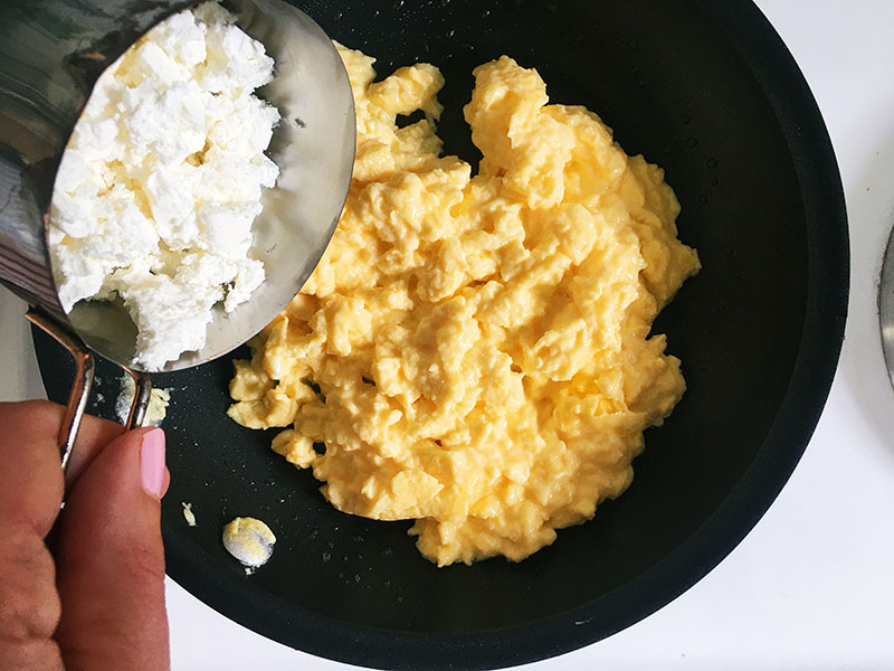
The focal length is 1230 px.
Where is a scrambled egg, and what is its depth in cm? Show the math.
Location: (475, 322)
Edges: (421, 550), (542, 81)
Size in pixels = sqrt((542 - 421)^2 + (550 - 81)^2) = 484 px
True size: about 14.5 cm
Distance = focal length * true size / size in pixels = 1230 * 14.5 / 484 = 36.8 cm
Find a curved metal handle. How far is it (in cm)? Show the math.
Location: (86, 384)
Edges: (38, 308), (125, 428)
Size in pixels = sqrt((125 - 38)^2 + (428 - 308)^2) = 148 px
True size: about 3.9 cm
Distance = focal length * true size / size in pixels = 1230 * 3.9 / 148 = 32.4 cm
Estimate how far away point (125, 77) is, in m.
0.305
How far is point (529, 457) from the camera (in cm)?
36.6
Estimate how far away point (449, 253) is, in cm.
36.2
